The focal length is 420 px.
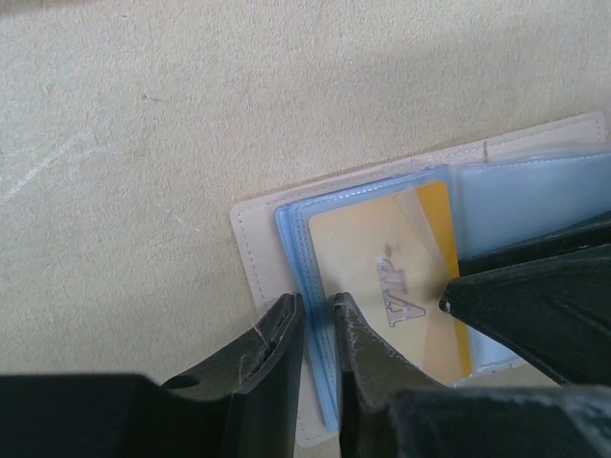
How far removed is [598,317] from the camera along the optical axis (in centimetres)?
11.9

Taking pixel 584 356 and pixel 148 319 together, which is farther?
pixel 148 319

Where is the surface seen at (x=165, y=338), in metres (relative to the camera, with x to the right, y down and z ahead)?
(-0.050, 0.039, 0.152)

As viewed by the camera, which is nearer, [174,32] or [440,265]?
[174,32]

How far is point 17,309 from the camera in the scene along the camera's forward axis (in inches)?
5.53

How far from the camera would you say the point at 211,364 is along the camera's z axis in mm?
84

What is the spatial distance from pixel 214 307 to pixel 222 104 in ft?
0.234

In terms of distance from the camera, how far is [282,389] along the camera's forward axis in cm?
8.9

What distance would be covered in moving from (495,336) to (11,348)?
16.3cm

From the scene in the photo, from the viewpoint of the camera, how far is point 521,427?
0.096 feet

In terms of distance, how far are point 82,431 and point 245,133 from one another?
4.81 inches

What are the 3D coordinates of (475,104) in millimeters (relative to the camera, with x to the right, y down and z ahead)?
(68, -49, 160)

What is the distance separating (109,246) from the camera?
14.2cm

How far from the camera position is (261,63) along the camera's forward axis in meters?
0.140

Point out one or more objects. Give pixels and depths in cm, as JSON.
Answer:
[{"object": "blue sleeve", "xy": [292, 229], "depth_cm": 15.2}]

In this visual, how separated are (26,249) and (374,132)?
122mm

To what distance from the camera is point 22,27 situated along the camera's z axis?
0.412ft
